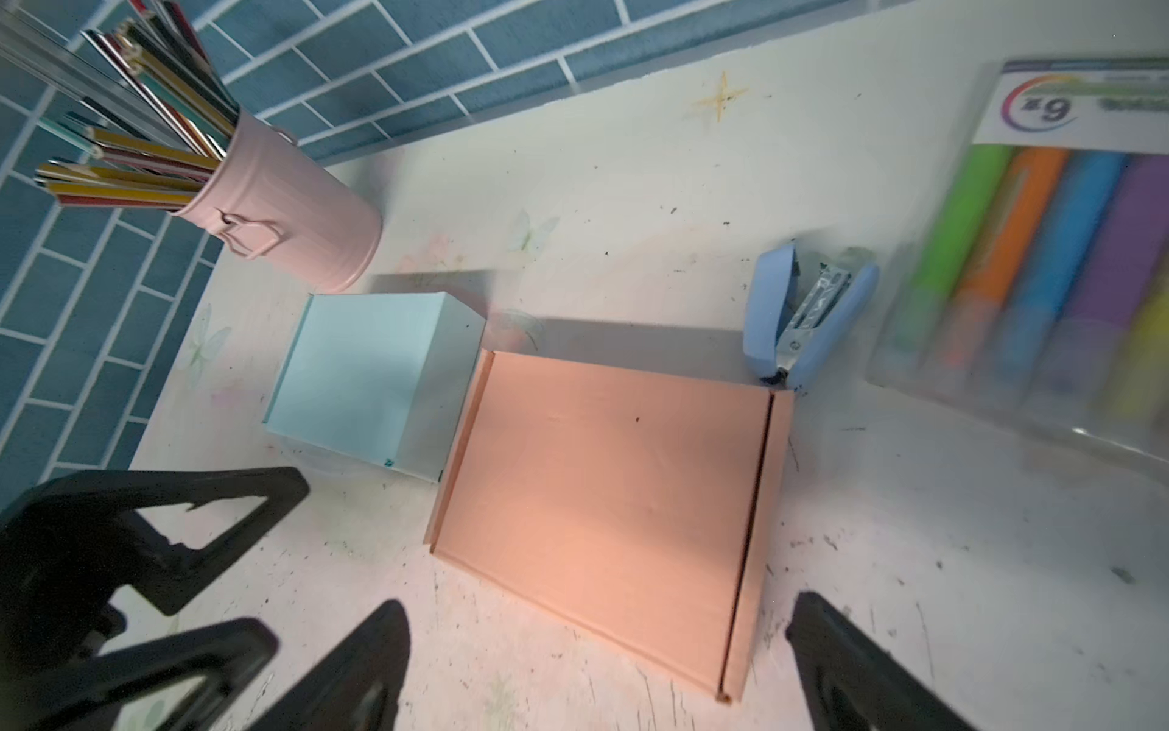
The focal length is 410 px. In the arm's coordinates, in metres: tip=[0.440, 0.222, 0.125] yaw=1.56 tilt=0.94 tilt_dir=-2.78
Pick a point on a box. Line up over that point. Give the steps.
Box: at (610, 491)
Where the gripper would land: (675, 595)
Gap right in the picture ≈ -0.024 m
Gap up in the picture ≈ 0.038 m
Picture right, in the arm's axes = (cos(yaw), sin(yaw)) = (cos(1.56), sin(1.56)) = (0.011, 1.000)
Picture up, in the arm's axes = (-sin(yaw), cos(yaw)) = (-1.000, 0.011)
Move = gap right × picture right + gap up × picture up = -0.024 × (0.011, 1.000) + 0.038 × (-1.000, 0.011) = (-0.038, -0.024) m
New position = tip + move = (0.440, 0.222) + (-0.038, -0.024) = (0.402, 0.198) m
Length of the move = √((-0.038)² + (-0.024)²) = 0.045 m
Lined up already (within 0.02 m)? 0.045 ≥ 0.02, so no
